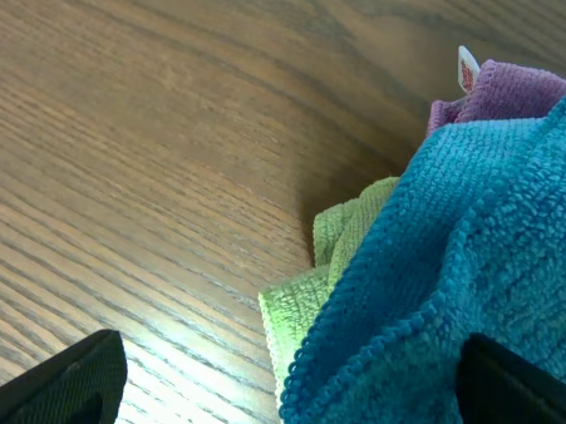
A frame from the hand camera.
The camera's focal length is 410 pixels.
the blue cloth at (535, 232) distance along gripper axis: 1.3cm.
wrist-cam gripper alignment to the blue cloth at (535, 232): 6.0cm right and 2.5cm up.
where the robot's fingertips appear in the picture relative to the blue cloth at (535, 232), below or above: Below.
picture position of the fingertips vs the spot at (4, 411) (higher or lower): Higher.
